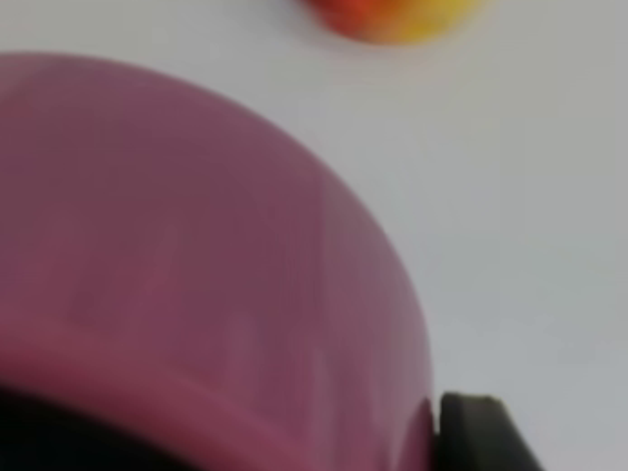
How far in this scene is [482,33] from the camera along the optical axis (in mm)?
359

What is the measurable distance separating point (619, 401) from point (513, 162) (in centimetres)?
9.5

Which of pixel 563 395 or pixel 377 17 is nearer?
pixel 377 17

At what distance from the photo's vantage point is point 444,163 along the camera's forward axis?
36.3cm

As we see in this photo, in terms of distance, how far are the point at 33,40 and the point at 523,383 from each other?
7.75 inches

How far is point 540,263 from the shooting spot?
0.373 m

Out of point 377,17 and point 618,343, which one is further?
point 618,343

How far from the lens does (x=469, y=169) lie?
364 millimetres

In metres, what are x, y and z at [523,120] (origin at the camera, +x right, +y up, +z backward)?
(0.071, 0.039, -0.366)

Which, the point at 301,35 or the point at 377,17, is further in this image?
the point at 301,35

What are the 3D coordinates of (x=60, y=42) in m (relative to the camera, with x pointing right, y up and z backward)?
(-0.077, 0.059, -0.337)

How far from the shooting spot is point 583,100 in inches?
14.53

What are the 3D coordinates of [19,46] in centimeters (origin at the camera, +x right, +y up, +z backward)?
(-8.8, 5.7, -33.5)

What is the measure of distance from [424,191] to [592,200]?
0.061 metres

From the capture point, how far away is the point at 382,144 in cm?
35.8

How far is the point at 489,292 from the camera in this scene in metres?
0.371

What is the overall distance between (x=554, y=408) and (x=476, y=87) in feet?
0.380

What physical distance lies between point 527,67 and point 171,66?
4.67 inches

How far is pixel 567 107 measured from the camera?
1.208 ft

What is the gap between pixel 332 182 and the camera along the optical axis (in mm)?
354
